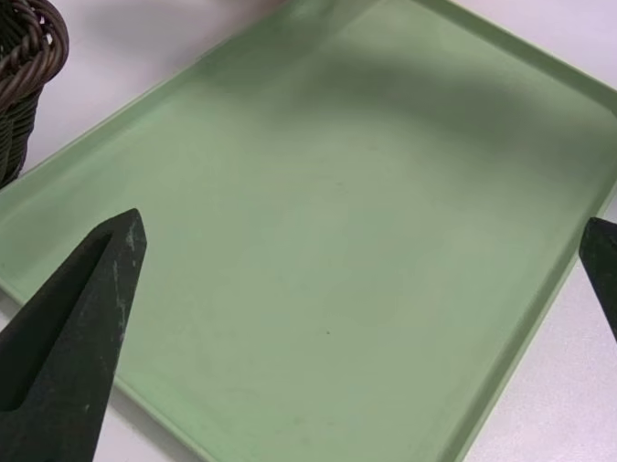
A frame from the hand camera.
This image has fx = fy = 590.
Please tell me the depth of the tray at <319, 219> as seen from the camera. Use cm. 34.5 cm
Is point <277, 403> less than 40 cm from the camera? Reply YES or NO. YES
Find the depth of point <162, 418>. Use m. 0.260 m
